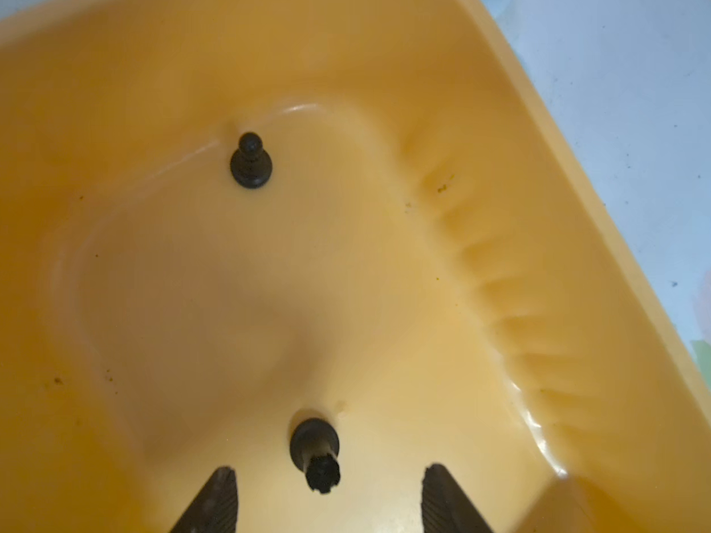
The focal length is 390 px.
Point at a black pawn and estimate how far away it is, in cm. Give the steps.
Position in the image: (252, 166)
Edges: (238, 141), (261, 186)
Apparent span = √((261 - 238)² + (186 - 141)²) = 51 px
Physical span ≈ 1.8 cm
Depth = focal length · physical span / apparent span = 390 · 1.8 / 51 = 13.8 cm
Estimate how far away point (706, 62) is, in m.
0.209
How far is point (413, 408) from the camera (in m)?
0.152
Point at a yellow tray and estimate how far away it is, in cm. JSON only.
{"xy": [81, 321], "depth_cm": 13.3}
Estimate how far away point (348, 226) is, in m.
0.156
